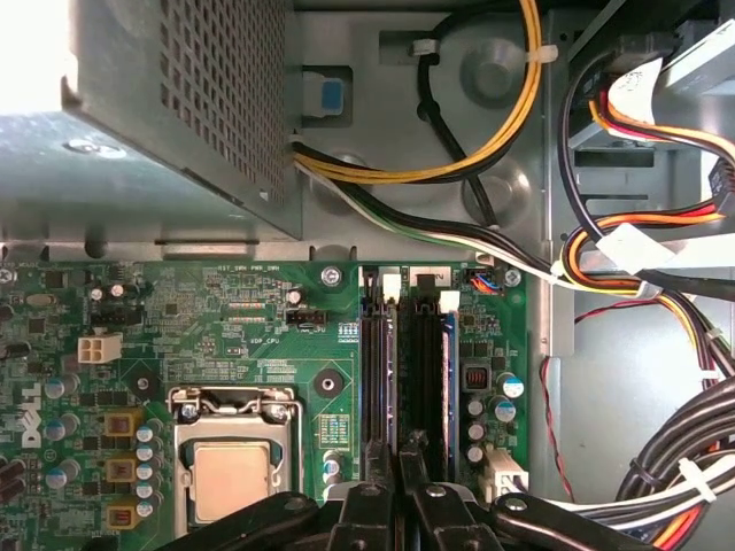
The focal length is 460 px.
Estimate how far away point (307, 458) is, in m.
0.181
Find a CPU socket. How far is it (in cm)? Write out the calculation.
Position in the image: (238, 442)
Edge pixels: (174, 462), (302, 455)
Span in the image = √((302 − 174)² + (462 − 455)²) = 128 px
True span ≈ 5.0 cm
Depth = focal length × true span ÷ span in the image = 460 × 5.0 ÷ 128 = 18.0 cm
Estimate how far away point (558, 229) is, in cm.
18.8
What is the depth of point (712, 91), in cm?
12.9
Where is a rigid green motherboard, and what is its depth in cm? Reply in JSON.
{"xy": [175, 393], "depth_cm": 17.9}
